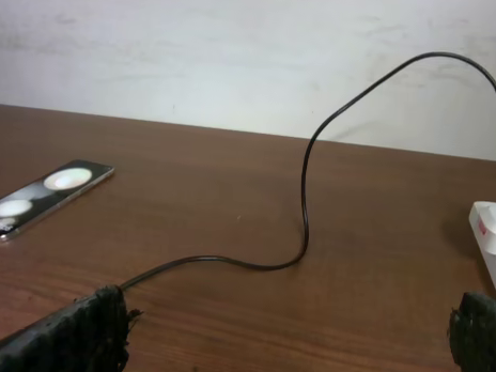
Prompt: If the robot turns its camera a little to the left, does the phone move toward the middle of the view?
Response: yes

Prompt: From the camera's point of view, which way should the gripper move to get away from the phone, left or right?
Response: right

